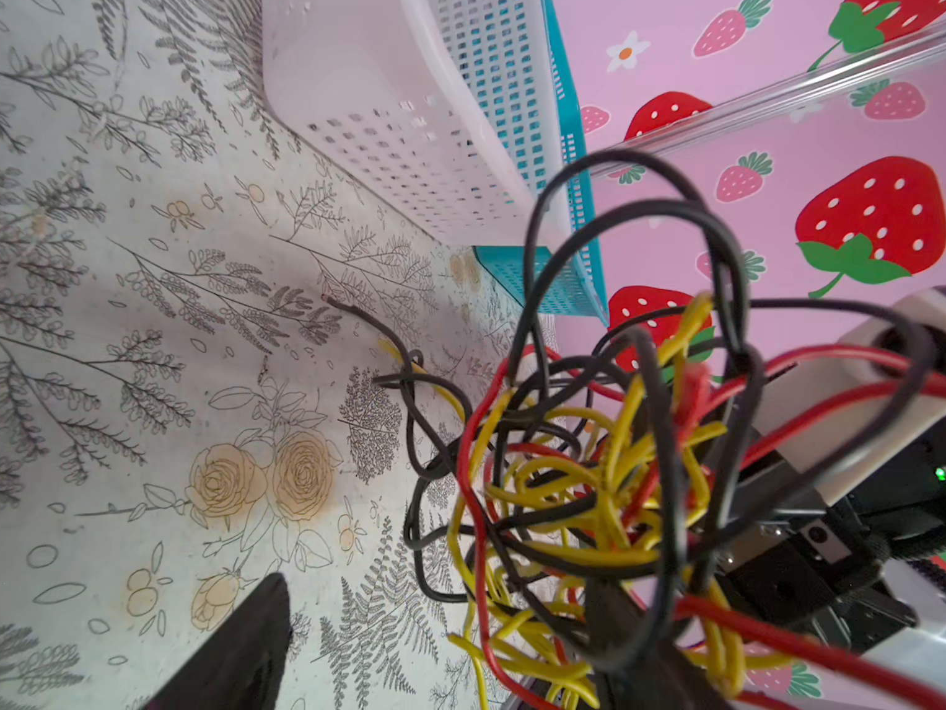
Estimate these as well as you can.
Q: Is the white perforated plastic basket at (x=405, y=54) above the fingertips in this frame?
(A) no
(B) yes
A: (B)
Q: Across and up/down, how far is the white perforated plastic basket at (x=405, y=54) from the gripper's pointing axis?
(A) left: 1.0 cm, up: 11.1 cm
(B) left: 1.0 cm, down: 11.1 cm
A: (A)
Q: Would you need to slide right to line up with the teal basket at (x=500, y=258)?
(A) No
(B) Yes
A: (B)
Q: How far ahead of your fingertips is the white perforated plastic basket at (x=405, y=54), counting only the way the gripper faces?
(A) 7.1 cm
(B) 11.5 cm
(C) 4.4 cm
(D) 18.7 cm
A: (B)
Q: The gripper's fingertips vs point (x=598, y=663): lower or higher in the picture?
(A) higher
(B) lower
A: (A)
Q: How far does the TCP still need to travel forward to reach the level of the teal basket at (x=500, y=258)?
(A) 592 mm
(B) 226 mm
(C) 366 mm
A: (C)
